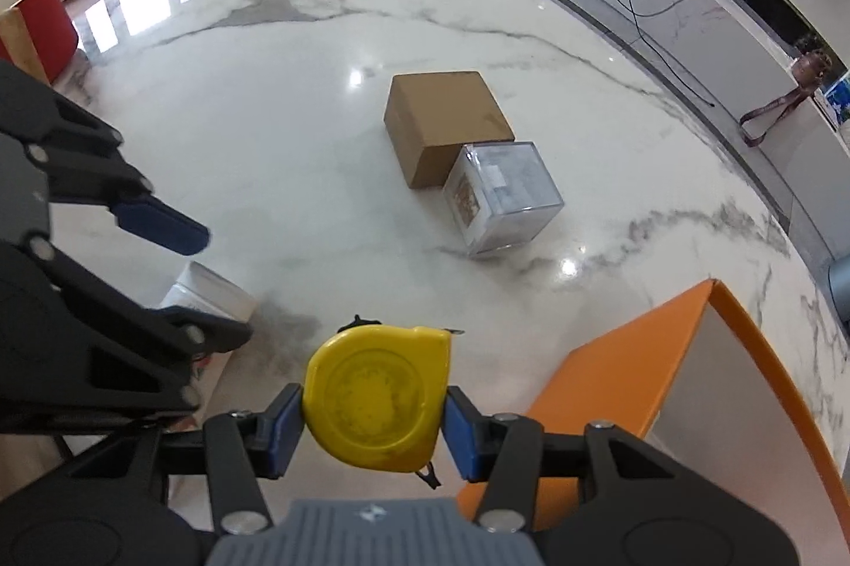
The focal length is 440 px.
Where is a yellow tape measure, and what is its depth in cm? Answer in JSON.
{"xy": [378, 396], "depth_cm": 14.0}
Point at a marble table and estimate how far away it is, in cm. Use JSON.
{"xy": [276, 144], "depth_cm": 26.9}
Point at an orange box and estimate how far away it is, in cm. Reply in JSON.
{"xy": [644, 366], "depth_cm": 13.9}
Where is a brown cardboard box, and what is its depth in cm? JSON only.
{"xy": [446, 123], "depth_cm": 23.2}
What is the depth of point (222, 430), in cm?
9.1
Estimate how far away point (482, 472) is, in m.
0.098
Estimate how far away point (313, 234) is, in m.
0.249
